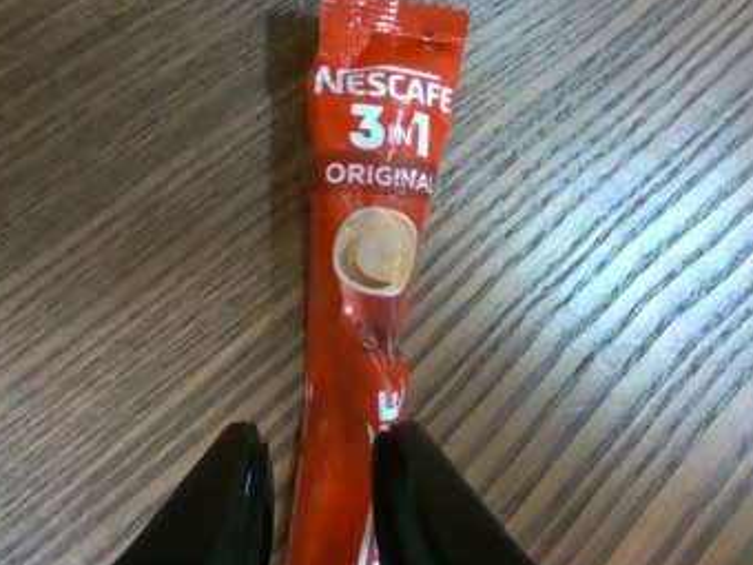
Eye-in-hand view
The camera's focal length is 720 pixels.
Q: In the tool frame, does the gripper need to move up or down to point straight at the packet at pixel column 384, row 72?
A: up
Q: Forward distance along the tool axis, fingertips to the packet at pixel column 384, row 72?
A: 6.3 cm
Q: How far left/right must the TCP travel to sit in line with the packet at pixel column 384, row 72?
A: 1.1 cm to the right
